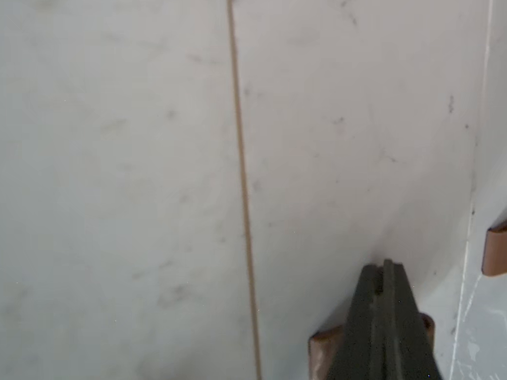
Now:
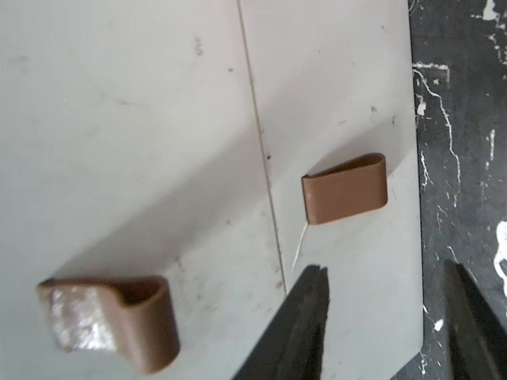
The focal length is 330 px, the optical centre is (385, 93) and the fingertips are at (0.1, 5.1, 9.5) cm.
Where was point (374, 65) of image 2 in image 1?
out of view
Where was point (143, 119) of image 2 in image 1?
[402, 175]
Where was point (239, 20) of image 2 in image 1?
[481, 78]
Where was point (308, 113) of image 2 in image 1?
[503, 169]
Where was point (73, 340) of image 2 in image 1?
out of view
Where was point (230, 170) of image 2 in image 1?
[446, 225]
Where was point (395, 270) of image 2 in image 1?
out of view
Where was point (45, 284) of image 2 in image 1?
[314, 337]
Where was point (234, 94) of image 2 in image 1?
[464, 150]
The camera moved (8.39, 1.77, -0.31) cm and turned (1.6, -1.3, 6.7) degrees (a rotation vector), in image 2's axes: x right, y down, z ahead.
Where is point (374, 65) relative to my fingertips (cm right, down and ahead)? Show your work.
Same point in image 1: out of view, so can't triangulate
Depth by eye: about 14.6 cm
Right of the camera = (x - centre x) * depth / focal length = (374 - 385) * 14.6 / 330 = -0.5 cm
Down from the camera = (y - centre y) * depth / focal length = (65 - 93) * 14.6 / 330 = -1.2 cm
Offset = (right, down, depth) - fingertips = (-0.5, -1.2, 14.6) - (0.1, 5.1, 9.5) = (-0.6, -6.3, 5.1) cm
Would closing now pinch that exact spot? no
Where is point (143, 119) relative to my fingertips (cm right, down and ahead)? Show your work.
Same point in image 1: (402, 175)
Lens distortion: small
Corrected for the turn = (402, 175) rotated by (-1.6, 1.3, -6.7) degrees = (420, 182)
Disparity in x = 420 - 143 = 277 px
Pixels from centre = 420 - 385 = 35 px
Depth = (focal length * move right - pixels from centre * move ahead) / disparity = (330 * 8.39 - 35 * (-0.31)) / 277 = (2768.7 - (-10.85)) / 277 = 2779.55 / 277 = 10.0 cm
Right of the camera = (x - centre x) * depth / focal length = (143 - 385) * 10.0 / 330 = -7.3 cm
Down from the camera = (y - centre y) * depth / focal length = (119 - 93) * 10.0 / 330 = 0.8 cm
Offset = (right, down, depth) - fingertips = (-7.3, 0.8, 10.0) - (0.1, 5.1, 9.5) = (-7.4, -4.3, 0.5) cm
Would closing now pinch that exact spot? no
